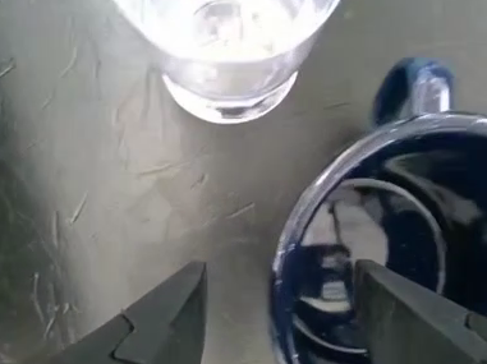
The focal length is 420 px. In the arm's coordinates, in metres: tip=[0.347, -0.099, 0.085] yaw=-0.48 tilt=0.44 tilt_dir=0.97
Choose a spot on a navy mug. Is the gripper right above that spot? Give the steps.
Navy mug: at (472, 268)
Where the gripper would land: (257, 267)
Gap right in the image ~ 0.088 m
Gap up in the image ~ 0.000 m
Image right, in the arm's axes = (cos(yaw), sin(yaw)) = (cos(-0.48), sin(-0.48)) = (0.887, -0.462)
Image up, in the arm's axes = (-sin(yaw), cos(yaw)) = (0.462, 0.887)
Move = gap right * image right + gap up * image up = 0.088 * (0.887, -0.462) + 0.000 * (0.462, 0.887) = (0.078, -0.041) m
New position = tip + move = (0.347, -0.099) + (0.078, -0.041) = (0.425, -0.140) m
Length of the move = sqrt(0.078**2 + (-0.041)**2) = 0.088 m
Lined up (within 0.02 m)? 0.088 >= 0.02, so no
